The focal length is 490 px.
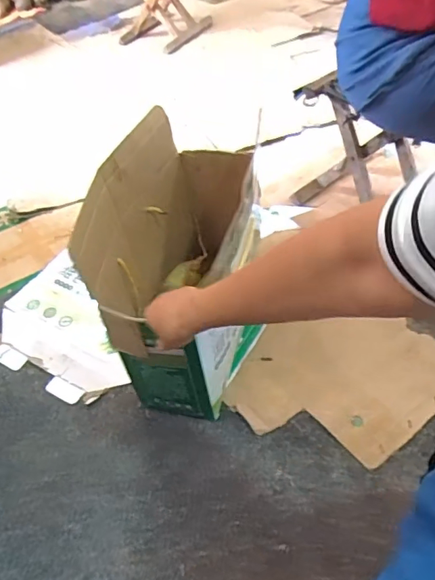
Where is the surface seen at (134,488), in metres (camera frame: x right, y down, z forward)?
(-0.125, 0.301, 0.726)

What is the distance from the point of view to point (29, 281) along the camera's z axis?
100.6 centimetres

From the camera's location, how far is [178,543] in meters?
0.670

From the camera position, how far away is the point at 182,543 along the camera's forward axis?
2.197 ft

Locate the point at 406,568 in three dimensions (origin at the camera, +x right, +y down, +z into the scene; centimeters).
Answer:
(13.1, 19.3, 33.4)

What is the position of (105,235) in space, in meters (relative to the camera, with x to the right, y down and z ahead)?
(-0.160, -0.078, 0.698)

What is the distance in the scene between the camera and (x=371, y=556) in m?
0.637

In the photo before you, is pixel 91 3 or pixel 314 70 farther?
pixel 91 3

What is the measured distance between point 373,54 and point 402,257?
1.987 feet

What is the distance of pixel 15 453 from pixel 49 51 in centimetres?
156.6

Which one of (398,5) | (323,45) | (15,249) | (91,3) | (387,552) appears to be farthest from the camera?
(91,3)

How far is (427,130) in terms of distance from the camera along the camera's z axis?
0.753 metres

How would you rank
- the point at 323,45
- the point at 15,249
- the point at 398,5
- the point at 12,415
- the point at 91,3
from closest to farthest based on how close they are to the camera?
1. the point at 398,5
2. the point at 12,415
3. the point at 15,249
4. the point at 323,45
5. the point at 91,3

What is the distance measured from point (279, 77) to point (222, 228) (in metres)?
1.012

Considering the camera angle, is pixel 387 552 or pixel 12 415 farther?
pixel 12 415

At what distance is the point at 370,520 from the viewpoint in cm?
67.1

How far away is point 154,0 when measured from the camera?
5.719 feet

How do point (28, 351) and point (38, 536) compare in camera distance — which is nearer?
point (38, 536)

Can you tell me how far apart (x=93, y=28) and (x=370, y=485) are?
1923 mm

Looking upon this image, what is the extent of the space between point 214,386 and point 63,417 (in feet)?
0.899

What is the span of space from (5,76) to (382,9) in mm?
1466

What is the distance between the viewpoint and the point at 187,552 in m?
0.661

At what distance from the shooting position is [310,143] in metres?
1.311
